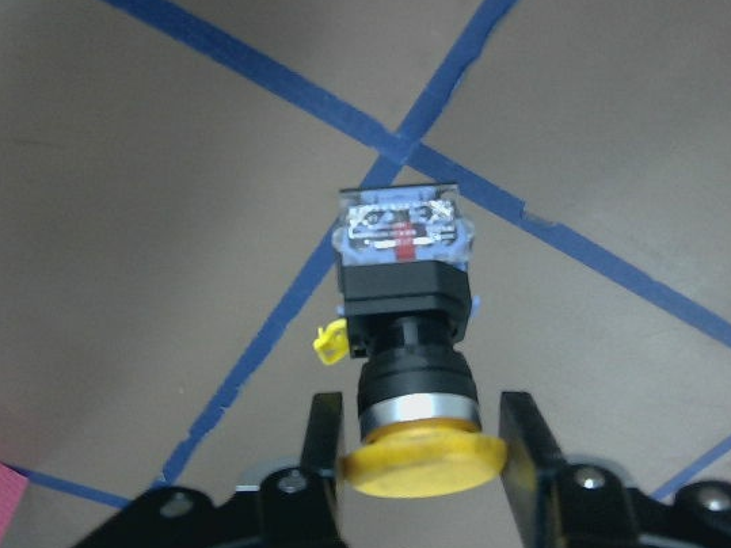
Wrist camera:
Seen from the camera, the surface at [511, 266] lies at a depth of 25.5 centimeters.
The real-world distance between the surface at [167, 434] and the surface at [511, 266] is approximately 17.6 centimeters.
When the surface at [201, 408] and the surface at [49, 270] are compared by camera distance, the farther is the surface at [201, 408].
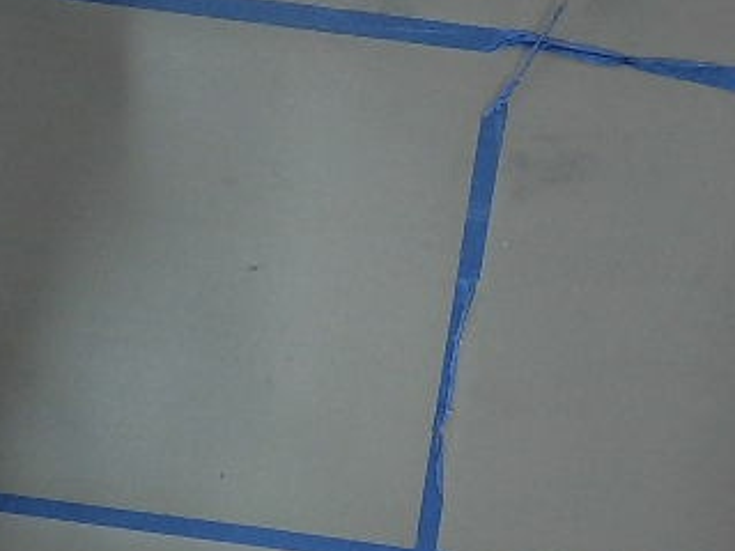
Seen from the camera, the surface at [449, 421] lies at a depth of 47.6 centimeters.
The real-world distance between the surface at [200, 412] and the surface at [12, 416] is approximately 8.7 centimeters.
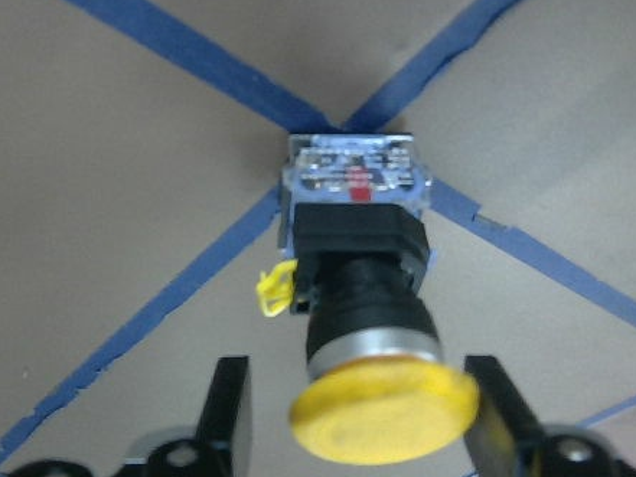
Seen from the camera, the surface at [625, 244] lies at a depth of 23.3 centimeters.
The real-world distance between the surface at [604, 29] and the surface at [400, 422] is approximately 10.5 centimeters.
